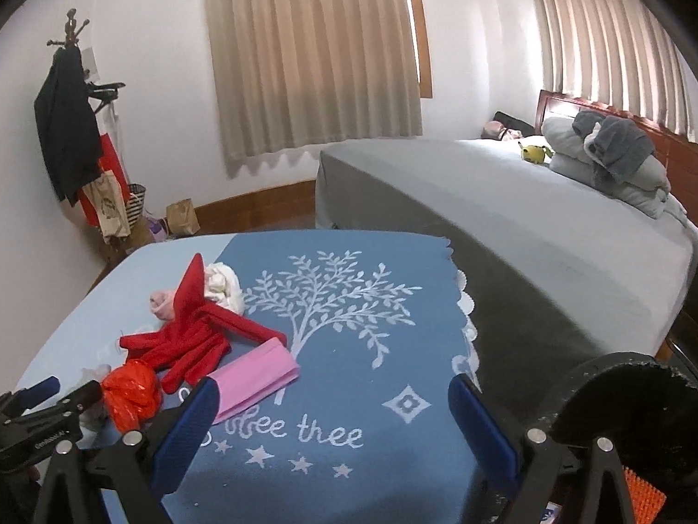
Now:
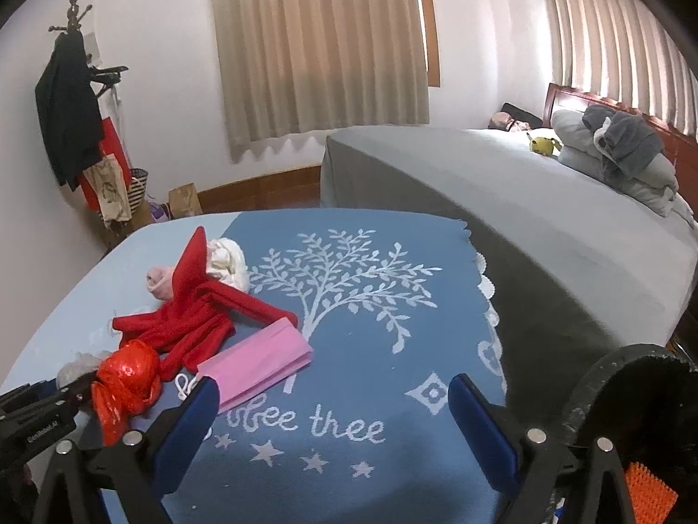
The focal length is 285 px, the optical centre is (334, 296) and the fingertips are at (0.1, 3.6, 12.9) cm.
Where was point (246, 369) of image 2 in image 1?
[241, 383]
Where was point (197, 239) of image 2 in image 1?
[195, 265]
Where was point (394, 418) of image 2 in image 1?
[372, 426]
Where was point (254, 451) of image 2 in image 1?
[248, 455]
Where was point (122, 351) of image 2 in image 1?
[127, 366]
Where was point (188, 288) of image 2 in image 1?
[188, 311]
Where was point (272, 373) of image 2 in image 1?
[264, 387]
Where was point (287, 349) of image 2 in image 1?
[278, 366]
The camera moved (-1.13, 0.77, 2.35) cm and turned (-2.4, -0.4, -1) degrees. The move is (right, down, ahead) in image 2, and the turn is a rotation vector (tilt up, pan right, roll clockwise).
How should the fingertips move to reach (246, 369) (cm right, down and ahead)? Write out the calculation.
In image 1: (241, 383)
Lens distortion: small
With the camera's turn undone = (241, 383) rotated by (2.4, 0.4, 1) degrees = (243, 368)
Shift in x = 243 - 246 = -3 px, too small to triangulate
Depth ~ 17.6 cm
Right of the camera ~ -5.7 cm
Down from the camera ~ 4.8 cm
From the fingertips = (right, down, depth) - fingertips = (-5.7, 4.8, 17.6) - (0.1, 3.6, 12.9) = (-5.8, 1.2, 4.7) cm
Between the fingers? no
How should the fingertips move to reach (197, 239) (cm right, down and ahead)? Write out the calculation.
In image 1: (195, 265)
Lens distortion: too large to triangulate
Depth ~ 22.4 cm
Right of the camera ~ -12.0 cm
Down from the camera ~ -5.0 cm
From the fingertips = (right, down, depth) - fingertips = (-12.0, -5.0, 22.4) - (0.1, 3.6, 12.9) = (-12.1, -8.6, 9.5) cm
Between the fingers? no
